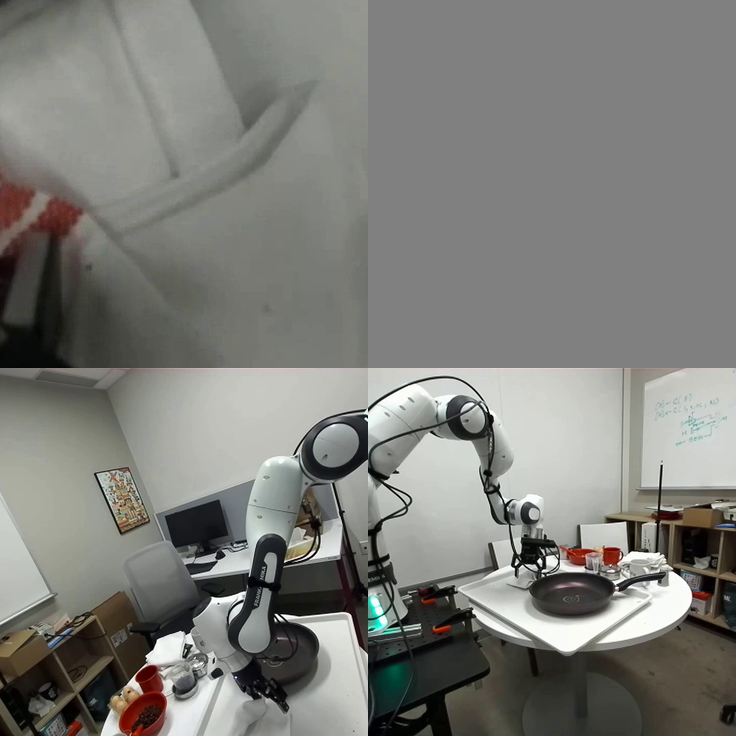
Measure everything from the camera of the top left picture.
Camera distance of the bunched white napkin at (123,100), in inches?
about 6.8 inches
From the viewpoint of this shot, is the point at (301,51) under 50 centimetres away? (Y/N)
Y
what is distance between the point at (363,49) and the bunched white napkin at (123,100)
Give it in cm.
about 6.6 centimetres
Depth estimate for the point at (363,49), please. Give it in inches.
about 7.9 inches
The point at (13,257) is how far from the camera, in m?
about 0.158 metres
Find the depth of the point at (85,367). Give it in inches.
about 6.6 inches
